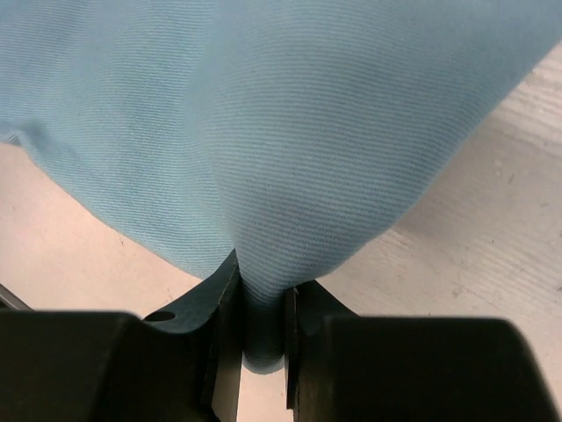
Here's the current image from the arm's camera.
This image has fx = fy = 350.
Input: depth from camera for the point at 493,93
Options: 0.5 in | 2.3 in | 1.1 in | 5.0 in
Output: 5.0 in
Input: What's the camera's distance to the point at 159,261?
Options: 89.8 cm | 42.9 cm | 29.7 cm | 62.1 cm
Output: 29.7 cm
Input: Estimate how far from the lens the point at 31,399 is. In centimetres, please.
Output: 2.9 cm
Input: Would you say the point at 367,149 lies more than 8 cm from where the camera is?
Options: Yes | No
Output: Yes
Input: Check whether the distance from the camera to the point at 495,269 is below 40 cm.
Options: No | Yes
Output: Yes
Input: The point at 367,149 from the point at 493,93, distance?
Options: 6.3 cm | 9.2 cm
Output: 6.3 cm
